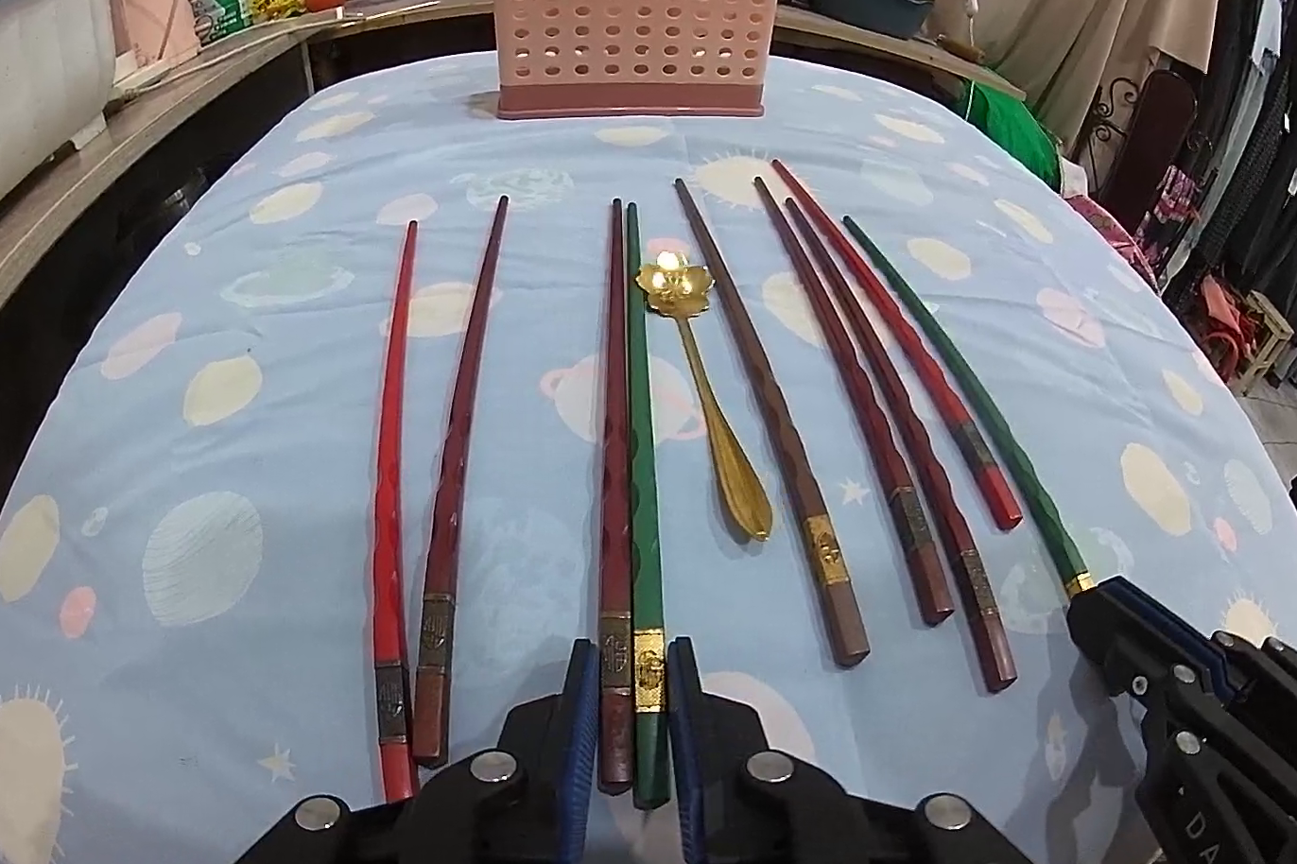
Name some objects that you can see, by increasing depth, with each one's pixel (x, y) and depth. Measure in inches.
red chopstick: [398, 772], 4.3 in
red chopstick: [430, 734], 4.5 in
red chopstick: [616, 702], 4.8 in
brown chopstick: [845, 627], 5.2 in
brown chopstick: [986, 626], 5.2 in
brown chopstick: [928, 578], 5.5 in
red chopstick: [989, 477], 6.3 in
gold flower spoon: [676, 289], 7.8 in

